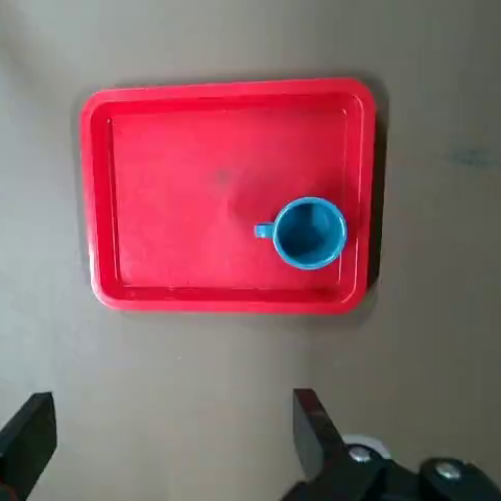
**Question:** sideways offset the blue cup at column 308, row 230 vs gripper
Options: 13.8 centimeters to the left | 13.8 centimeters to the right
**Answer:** 13.8 centimeters to the right

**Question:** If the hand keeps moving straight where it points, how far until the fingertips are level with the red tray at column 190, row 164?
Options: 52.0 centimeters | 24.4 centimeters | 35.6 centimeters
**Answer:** 35.6 centimeters

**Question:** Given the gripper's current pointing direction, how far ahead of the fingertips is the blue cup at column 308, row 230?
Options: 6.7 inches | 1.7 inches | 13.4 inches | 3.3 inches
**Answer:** 13.4 inches

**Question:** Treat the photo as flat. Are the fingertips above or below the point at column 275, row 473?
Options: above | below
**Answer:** above

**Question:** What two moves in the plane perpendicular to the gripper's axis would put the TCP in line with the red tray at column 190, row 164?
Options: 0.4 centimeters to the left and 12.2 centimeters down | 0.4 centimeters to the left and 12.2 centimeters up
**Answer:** 0.4 centimeters to the left and 12.2 centimeters up

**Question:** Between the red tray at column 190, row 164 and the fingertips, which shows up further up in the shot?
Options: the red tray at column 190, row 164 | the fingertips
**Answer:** the red tray at column 190, row 164

